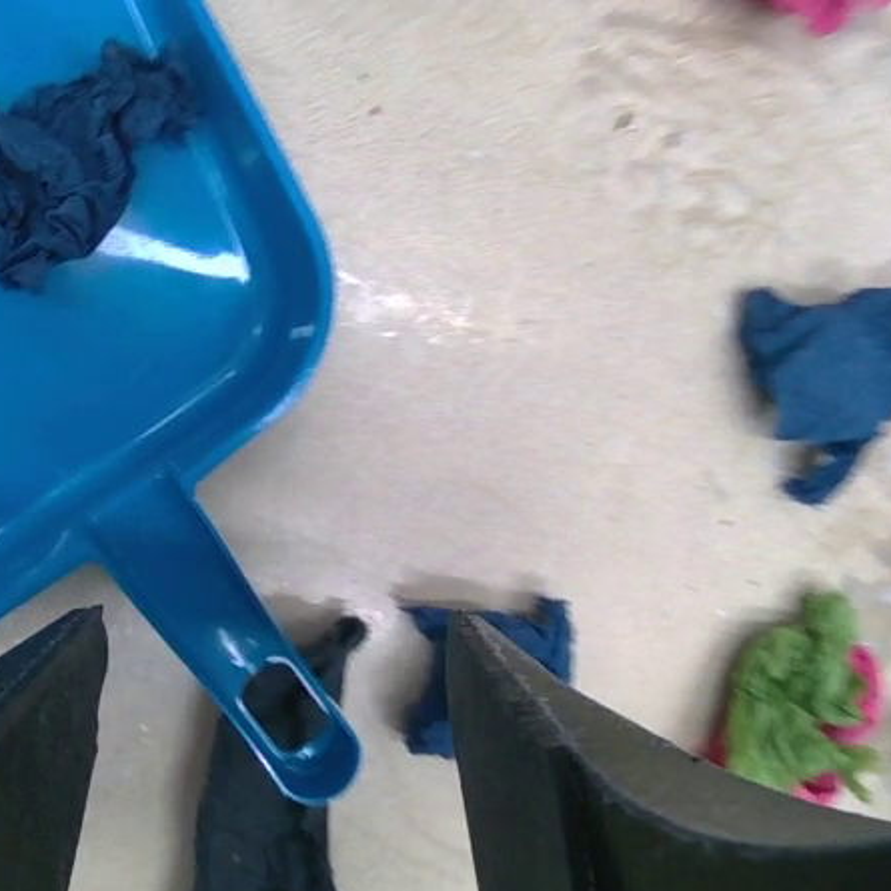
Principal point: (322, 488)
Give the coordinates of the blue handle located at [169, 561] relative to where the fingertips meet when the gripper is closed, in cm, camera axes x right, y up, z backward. [-2.3, 0.9, -2.5]
